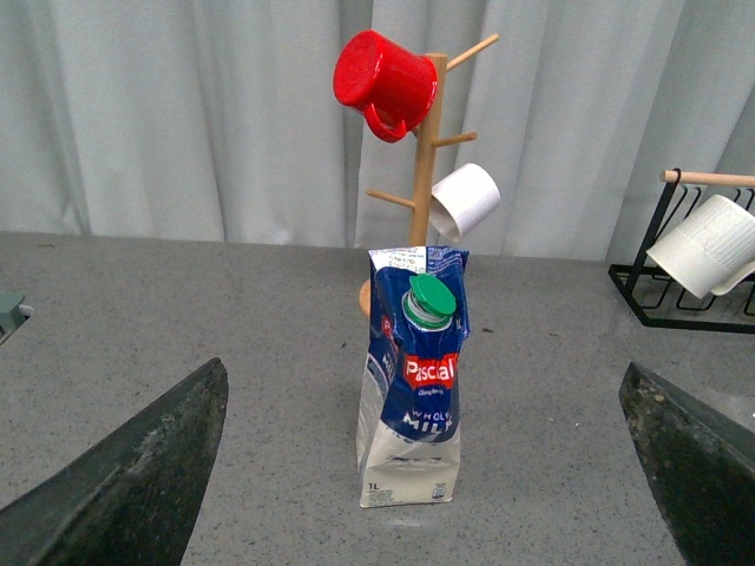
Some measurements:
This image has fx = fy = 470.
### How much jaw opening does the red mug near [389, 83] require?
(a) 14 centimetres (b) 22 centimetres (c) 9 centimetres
(c)

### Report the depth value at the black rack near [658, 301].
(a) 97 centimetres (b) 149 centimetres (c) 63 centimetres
(c)

